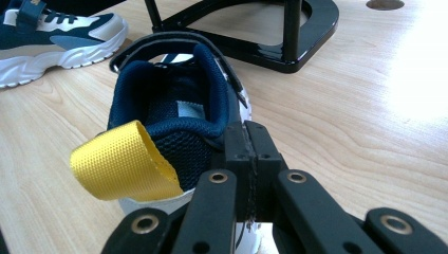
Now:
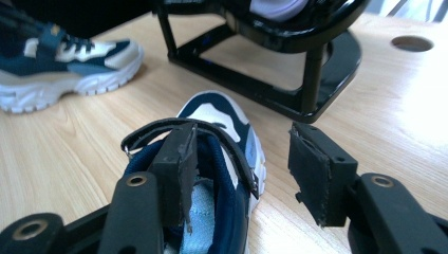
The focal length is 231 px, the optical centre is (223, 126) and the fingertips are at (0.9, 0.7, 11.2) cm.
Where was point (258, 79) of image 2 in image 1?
[242, 40]
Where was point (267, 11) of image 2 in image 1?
out of view
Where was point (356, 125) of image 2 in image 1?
[336, 70]
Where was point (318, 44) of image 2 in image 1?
out of view
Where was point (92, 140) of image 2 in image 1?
[80, 105]
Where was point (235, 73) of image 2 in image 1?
[219, 36]
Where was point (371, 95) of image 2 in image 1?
[349, 46]
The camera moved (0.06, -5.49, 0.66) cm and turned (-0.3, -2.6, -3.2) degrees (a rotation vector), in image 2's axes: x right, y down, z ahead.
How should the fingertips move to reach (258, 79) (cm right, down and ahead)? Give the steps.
In image 1: (242, 40)
Lens distortion: small
Without the rotation = (242, 40) rotated by (0.3, 2.6, 3.2) degrees = (257, 40)
Parallax in y = 40 - 79 = -39 px
Pixels from centre = 40 - 126 = -86 px
Depth = (focal length × move down - pixels from centre × move ahead) / parallax = (231 × (-5.49) - (-86) × 0.66) / (-39) = (-1268.19 - (-56.76)) / (-39) = -1211.43 / (-39) = 31.1 cm
Right of the camera = (x - centre x) × depth / focal length = (258 - 223) × 31.1 / 231 = 4.7 cm
Down from the camera = (y - centre y) × depth / focal length = (79 - 126) × 31.1 / 231 = -6.3 cm
Offset = (right, down, depth) - fingertips = (4.7, -6.3, 31.1) - (0.9, 0.7, 11.2) = (3.8, -7.0, 19.9) cm
If I closed now, would that point be between the fingertips? no
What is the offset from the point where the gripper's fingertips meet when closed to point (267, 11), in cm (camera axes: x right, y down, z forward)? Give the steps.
In image 1: out of view, so can't triangulate
Estimated depth ≈ 20.3 cm
Right of the camera = (x - centre x) × depth / focal length = (267 - 223) × 20.3 / 231 = 3.9 cm
Down from the camera = (y - centre y) × depth / focal length = (11 - 126) × 20.3 / 231 = -10.1 cm
Offset = (right, down, depth) - fingertips = (3.9, -10.1, 20.3) - (0.9, 0.7, 11.2) = (3.0, -10.8, 9.1) cm
If I closed now, would that point be between the fingertips? no
